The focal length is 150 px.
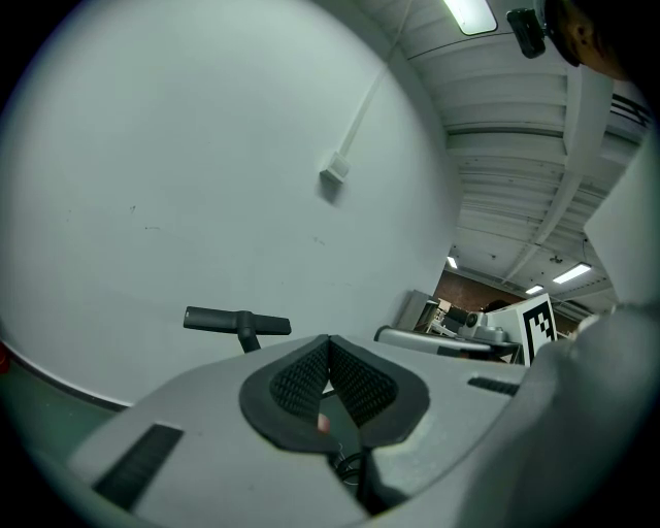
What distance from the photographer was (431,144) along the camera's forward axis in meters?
0.909

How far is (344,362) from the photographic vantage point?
85 millimetres

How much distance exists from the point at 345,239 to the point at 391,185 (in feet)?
1.339

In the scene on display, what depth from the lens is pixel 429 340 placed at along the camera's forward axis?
0.100 metres

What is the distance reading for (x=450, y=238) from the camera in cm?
167.6

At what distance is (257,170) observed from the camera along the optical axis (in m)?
0.386

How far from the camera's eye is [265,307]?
0.520 meters

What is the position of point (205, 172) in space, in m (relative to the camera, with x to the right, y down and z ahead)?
(-0.326, -0.236, 0.307)

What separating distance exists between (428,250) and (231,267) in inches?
57.52

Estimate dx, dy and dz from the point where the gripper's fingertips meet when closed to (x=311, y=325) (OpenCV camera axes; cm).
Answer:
(-9.3, 23.0, 56.6)

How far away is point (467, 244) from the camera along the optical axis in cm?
323.2

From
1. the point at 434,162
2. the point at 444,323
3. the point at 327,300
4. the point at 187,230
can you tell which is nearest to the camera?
the point at 187,230

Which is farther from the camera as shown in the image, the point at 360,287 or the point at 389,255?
the point at 389,255

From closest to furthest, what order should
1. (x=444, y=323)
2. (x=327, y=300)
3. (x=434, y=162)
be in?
(x=327, y=300) → (x=434, y=162) → (x=444, y=323)

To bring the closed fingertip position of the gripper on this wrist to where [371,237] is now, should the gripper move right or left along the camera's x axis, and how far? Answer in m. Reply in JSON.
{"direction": "right", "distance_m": 0.195}

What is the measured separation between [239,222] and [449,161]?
189.0 cm

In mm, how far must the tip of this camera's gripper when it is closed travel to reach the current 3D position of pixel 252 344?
272

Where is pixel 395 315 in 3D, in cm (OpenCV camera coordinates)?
(53.6, 43.0, 120.0)

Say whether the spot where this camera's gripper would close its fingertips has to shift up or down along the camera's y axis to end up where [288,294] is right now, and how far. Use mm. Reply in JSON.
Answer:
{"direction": "down", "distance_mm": 63}

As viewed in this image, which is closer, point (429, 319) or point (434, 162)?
point (434, 162)

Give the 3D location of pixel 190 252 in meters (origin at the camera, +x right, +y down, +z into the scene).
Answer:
(-0.380, -0.030, 0.338)

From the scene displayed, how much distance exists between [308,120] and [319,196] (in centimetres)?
27.3

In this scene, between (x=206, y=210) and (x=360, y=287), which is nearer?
(x=206, y=210)

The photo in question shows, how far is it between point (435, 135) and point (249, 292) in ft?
5.518

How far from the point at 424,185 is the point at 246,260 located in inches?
46.85

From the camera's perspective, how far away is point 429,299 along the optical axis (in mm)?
1171

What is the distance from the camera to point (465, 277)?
5.083 metres
